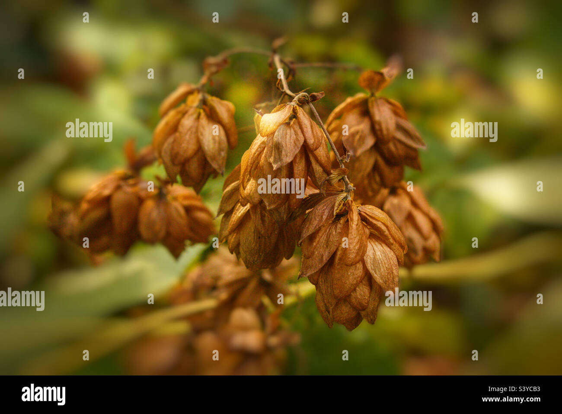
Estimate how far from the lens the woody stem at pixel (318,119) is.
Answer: The distance from the camera to the woody stem at pixel (318,119) is 0.190 metres.
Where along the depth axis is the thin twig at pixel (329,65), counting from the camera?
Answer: The camera sees the thin twig at pixel (329,65) at a depth of 0.235 metres.
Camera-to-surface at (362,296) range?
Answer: The camera is separated from the surface at (362,296) by 0.184 metres.
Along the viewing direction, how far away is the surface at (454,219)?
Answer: In this image, the depth of the surface at (454,219) is roughly 0.351 metres.
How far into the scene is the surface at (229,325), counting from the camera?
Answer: Looking through the camera, the surface at (229,325) is about 0.266 metres away.
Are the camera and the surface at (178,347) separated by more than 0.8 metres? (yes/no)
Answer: no
